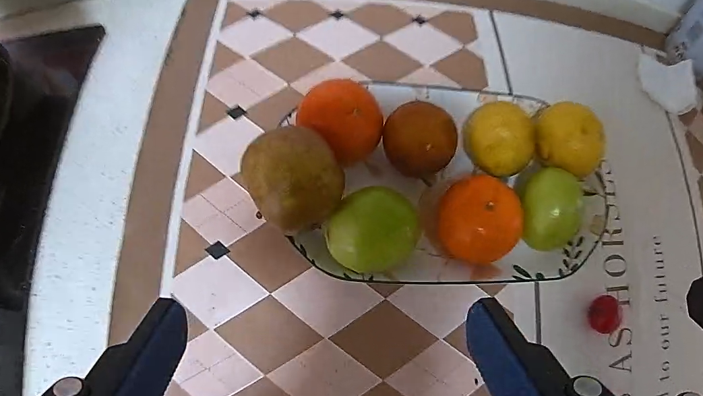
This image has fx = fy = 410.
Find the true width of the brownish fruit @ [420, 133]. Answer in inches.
about 2.2 inches

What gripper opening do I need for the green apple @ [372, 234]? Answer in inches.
about 2.2 inches

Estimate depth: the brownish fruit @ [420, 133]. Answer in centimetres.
about 27.5 centimetres

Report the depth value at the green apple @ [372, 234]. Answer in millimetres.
about 249 millimetres

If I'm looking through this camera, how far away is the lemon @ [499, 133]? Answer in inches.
about 11.0 inches

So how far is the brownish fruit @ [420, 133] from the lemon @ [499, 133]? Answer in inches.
about 2.4 inches

